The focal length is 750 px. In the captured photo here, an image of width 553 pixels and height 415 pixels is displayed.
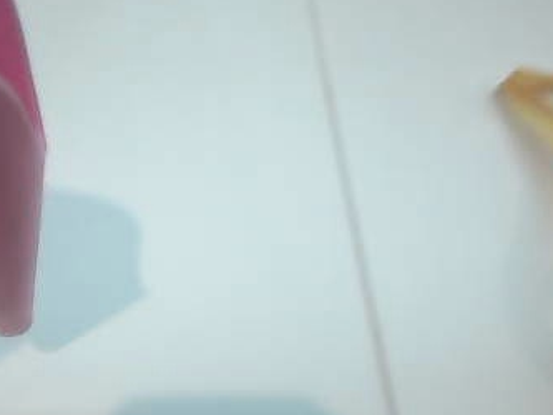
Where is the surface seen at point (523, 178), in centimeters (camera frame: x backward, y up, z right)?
(-35.1, 1.2, 10.8)

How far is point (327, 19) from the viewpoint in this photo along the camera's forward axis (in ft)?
1.24

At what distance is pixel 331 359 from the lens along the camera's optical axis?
291 mm

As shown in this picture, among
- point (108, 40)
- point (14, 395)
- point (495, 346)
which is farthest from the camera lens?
point (108, 40)

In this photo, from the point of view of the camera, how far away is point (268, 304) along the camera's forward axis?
0.30 m

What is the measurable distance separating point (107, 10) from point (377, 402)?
215 millimetres

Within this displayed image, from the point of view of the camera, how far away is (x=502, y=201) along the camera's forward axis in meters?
0.34

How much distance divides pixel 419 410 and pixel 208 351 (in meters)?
0.08

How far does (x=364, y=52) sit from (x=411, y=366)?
6.09 inches

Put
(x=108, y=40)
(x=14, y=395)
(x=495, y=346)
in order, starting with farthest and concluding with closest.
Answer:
(x=108, y=40) > (x=495, y=346) > (x=14, y=395)

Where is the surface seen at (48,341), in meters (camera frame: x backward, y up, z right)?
(-0.273, -0.050, -0.085)

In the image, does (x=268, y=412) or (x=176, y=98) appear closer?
(x=268, y=412)

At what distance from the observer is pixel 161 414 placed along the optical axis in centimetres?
26.8

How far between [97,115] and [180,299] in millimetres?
93

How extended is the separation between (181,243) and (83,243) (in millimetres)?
39

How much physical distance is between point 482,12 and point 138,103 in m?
0.18

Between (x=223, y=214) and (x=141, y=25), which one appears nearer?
(x=223, y=214)

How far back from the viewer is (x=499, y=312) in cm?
31.6

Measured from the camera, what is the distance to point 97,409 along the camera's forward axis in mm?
264

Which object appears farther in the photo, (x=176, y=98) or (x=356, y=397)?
(x=176, y=98)

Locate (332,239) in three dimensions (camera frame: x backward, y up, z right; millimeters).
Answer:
(-317, -13, 23)

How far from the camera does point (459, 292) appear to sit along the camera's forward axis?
317 mm

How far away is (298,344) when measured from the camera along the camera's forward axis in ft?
0.96
